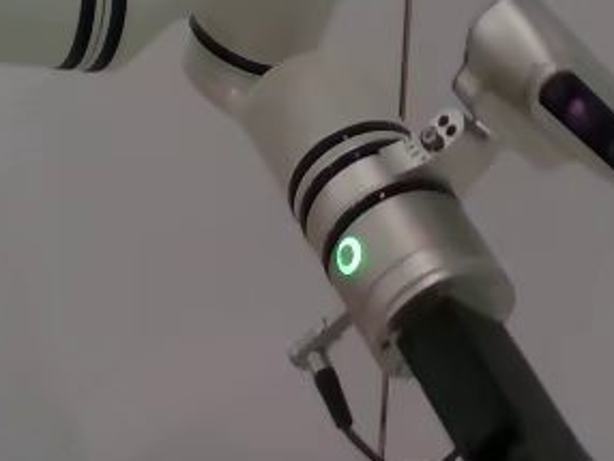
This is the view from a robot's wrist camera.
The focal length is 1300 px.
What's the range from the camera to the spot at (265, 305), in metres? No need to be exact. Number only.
0.75

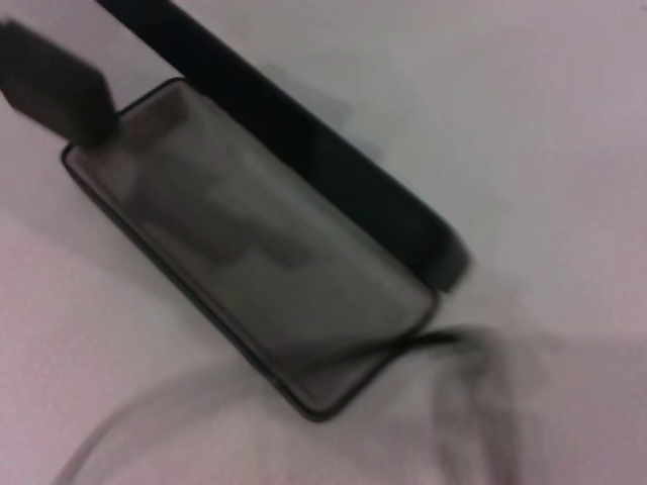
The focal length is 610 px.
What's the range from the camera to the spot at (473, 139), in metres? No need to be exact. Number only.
0.26

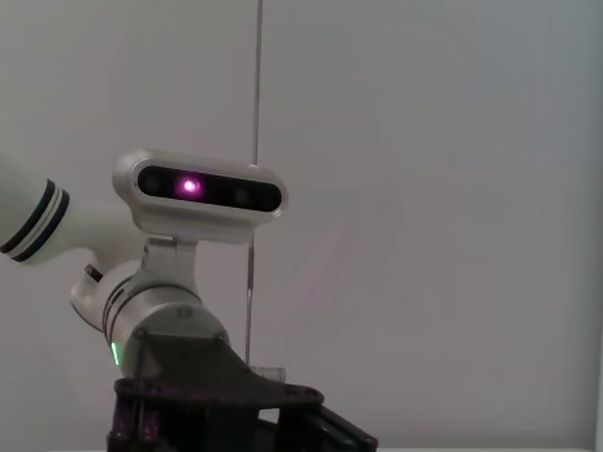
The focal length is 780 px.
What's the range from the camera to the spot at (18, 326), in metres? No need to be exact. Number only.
0.72

